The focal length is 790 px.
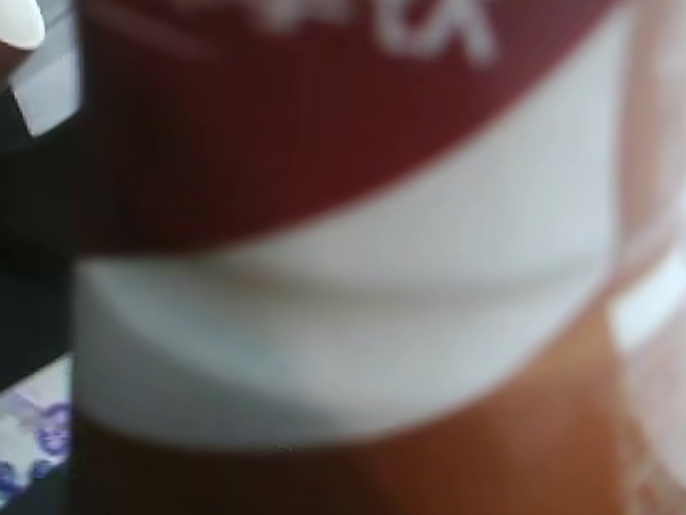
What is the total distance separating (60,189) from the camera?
361mm

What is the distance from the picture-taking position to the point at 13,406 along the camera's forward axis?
0.973ft

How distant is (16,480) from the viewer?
0.293m

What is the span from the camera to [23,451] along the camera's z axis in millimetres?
292

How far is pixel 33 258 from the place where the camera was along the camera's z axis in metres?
0.374

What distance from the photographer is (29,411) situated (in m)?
0.293

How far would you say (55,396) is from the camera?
29.1cm
